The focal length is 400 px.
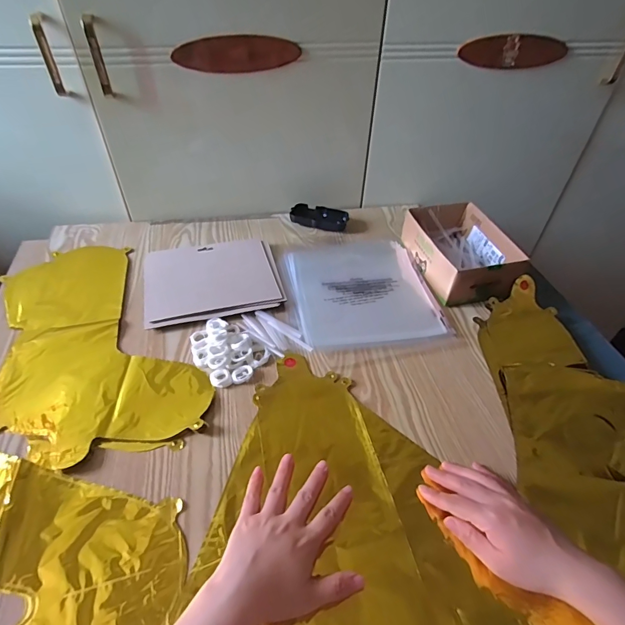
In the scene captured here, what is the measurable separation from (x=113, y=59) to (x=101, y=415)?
511 millimetres

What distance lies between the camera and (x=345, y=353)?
0.558 m

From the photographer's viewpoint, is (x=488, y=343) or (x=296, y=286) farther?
(x=488, y=343)

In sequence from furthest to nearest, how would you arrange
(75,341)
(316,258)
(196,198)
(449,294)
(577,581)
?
(196,198), (316,258), (449,294), (75,341), (577,581)

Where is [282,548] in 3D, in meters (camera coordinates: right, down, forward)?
(-0.026, 0.205, 0.345)

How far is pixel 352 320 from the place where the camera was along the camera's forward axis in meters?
0.600

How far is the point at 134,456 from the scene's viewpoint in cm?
43.7

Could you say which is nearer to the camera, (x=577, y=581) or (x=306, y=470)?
(x=577, y=581)

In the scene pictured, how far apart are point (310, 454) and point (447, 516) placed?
15.1 cm

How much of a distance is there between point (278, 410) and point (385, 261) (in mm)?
348

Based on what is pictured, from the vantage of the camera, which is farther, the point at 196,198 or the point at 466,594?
the point at 196,198

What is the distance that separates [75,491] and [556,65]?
3.228 feet

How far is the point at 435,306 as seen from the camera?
0.620 meters

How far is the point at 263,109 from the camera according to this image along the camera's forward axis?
27.65 inches

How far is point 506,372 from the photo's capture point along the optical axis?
0.535 m

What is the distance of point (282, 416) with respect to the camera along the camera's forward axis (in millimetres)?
479

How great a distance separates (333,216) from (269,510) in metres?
0.566

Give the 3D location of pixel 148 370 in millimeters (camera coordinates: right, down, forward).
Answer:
(-213, 75, 516)

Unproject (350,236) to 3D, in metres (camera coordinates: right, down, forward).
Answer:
(0.073, -0.147, 0.780)

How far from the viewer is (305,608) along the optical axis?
0.322m

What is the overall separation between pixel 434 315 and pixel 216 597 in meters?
0.454

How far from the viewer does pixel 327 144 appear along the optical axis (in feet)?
2.503

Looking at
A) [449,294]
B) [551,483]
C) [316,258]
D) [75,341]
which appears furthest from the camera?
[316,258]
